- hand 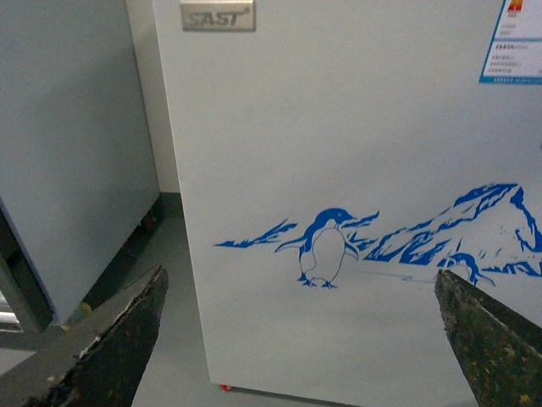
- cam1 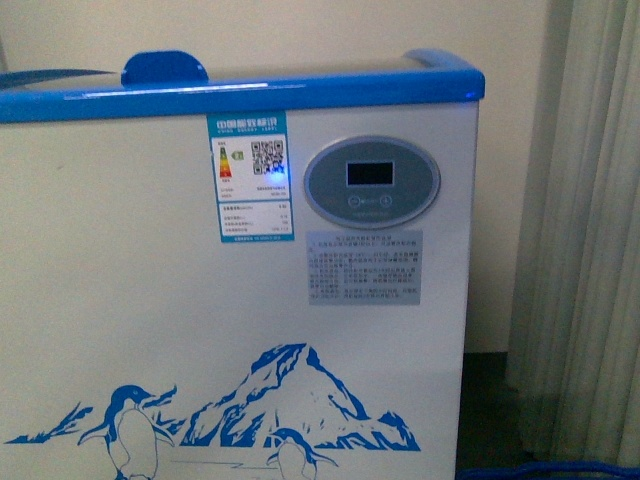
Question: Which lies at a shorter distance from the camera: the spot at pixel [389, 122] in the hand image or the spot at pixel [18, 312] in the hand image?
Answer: That's the spot at pixel [389, 122] in the hand image.

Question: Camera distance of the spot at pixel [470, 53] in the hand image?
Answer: 11.8 inches or so.

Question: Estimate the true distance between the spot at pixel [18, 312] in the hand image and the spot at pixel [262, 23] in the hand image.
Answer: It's about 26.4 inches.

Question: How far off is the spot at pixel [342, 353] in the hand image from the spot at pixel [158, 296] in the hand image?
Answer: They're about 19.3 inches apart.

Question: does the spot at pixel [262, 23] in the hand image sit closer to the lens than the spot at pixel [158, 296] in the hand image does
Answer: No.

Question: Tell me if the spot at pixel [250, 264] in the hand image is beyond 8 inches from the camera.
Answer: Yes.

